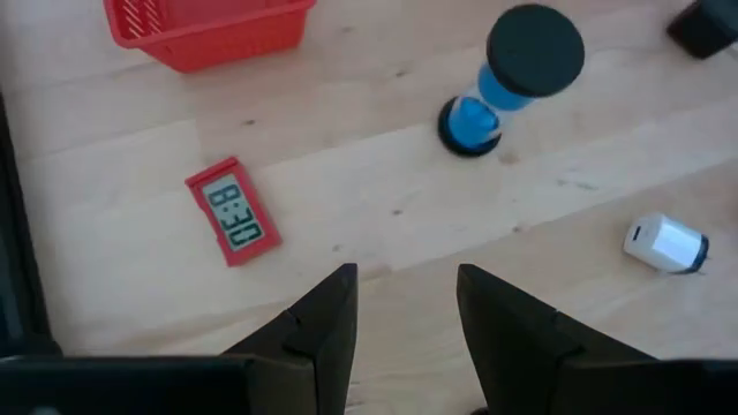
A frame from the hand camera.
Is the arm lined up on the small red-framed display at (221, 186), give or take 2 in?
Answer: No.
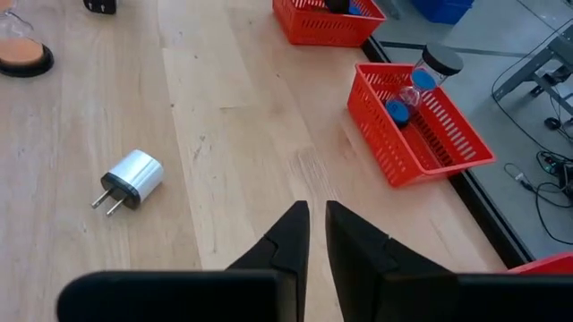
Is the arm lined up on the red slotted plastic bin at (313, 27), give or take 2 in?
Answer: No.
